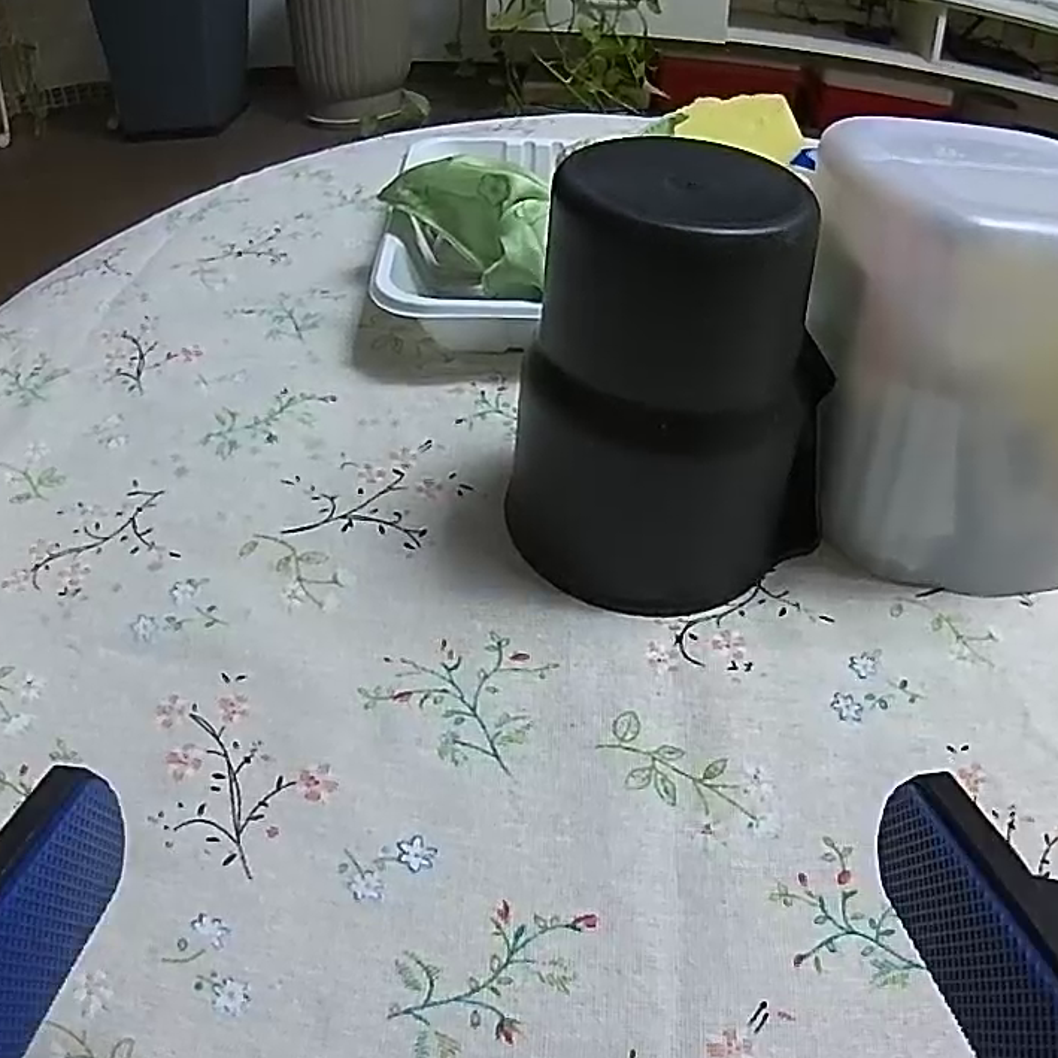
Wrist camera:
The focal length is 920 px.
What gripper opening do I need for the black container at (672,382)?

Measured across, the black container at (672,382) comes to 0.081 m.

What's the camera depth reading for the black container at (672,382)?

The black container at (672,382) is at a depth of 0.217 m.

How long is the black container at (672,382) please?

From one end to the other, the black container at (672,382) is roughly 0.129 m.

